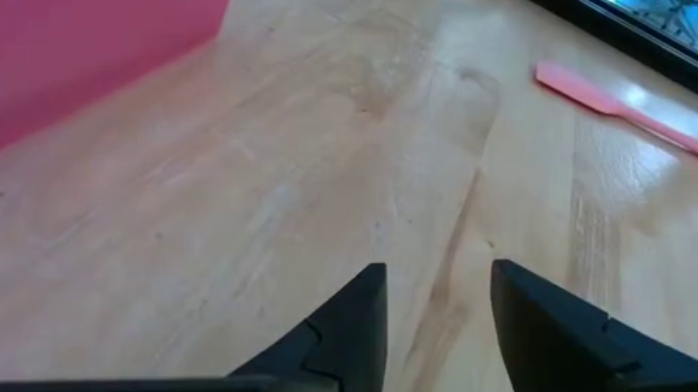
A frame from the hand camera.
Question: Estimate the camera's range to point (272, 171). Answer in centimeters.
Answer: 16.0 cm

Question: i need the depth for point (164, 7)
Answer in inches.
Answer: 6.3 in

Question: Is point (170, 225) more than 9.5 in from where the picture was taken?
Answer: no

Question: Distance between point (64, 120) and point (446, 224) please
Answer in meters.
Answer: 0.129 m

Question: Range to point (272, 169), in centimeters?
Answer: 16.1 cm

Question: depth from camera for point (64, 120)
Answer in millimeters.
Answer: 148 mm

